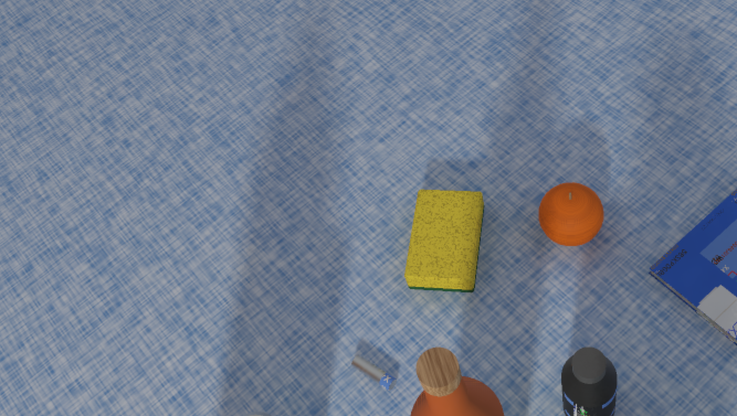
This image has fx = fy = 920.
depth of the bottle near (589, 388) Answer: Approximately 82.2 centimetres.
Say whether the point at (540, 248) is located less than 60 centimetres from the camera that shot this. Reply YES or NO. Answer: NO
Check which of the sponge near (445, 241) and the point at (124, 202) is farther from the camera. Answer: I'd go with the point at (124, 202).
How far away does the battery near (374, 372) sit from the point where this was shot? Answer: Estimated at 95.8 centimetres.
